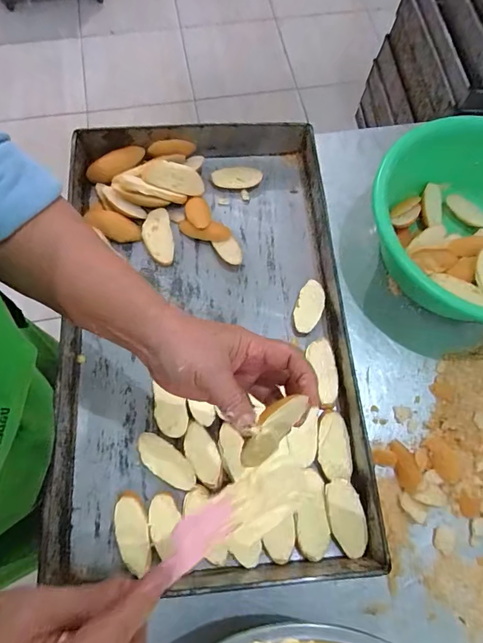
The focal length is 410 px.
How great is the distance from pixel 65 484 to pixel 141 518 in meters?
0.099

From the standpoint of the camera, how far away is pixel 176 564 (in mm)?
256

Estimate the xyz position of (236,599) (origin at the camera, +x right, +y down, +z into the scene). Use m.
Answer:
(-0.006, 0.319, 0.469)

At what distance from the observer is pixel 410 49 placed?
95.7 centimetres

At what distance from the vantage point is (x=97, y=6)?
6.031ft

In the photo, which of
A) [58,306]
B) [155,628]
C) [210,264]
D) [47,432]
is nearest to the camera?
[58,306]

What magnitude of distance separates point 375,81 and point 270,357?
41.26 inches

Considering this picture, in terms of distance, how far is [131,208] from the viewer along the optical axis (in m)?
0.630

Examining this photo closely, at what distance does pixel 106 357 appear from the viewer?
22.06 inches

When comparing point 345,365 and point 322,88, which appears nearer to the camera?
point 345,365

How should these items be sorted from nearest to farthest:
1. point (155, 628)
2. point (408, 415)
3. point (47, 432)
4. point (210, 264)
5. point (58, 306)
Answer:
point (58, 306)
point (47, 432)
point (155, 628)
point (408, 415)
point (210, 264)

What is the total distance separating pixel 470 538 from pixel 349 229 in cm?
46.0

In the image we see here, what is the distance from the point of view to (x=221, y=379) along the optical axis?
291 millimetres

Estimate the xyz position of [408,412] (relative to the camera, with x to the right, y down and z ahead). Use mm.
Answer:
(225, 122, 552)

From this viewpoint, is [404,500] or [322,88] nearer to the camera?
[404,500]

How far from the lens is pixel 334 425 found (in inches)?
20.79

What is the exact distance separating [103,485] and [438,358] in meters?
0.476

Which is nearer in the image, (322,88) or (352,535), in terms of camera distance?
(352,535)

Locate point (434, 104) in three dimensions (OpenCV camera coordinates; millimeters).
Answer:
(405, -456, 859)

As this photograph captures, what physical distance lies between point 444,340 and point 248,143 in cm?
43.0

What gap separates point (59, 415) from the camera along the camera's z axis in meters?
0.480

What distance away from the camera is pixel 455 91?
0.792 meters

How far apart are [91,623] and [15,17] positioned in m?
2.549
